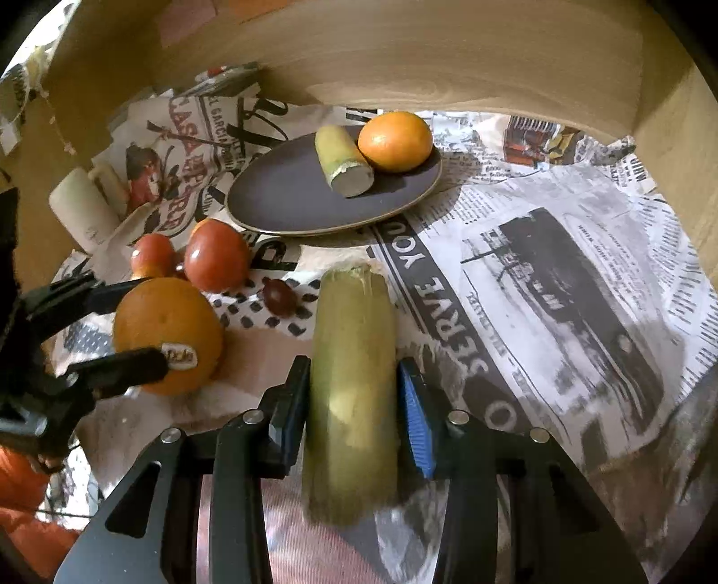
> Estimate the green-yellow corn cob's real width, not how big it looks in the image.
Approximately 1.3 in.
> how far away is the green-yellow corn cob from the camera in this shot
Approximately 3.6 in.
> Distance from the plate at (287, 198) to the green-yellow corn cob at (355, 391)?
Approximately 7.5 in.
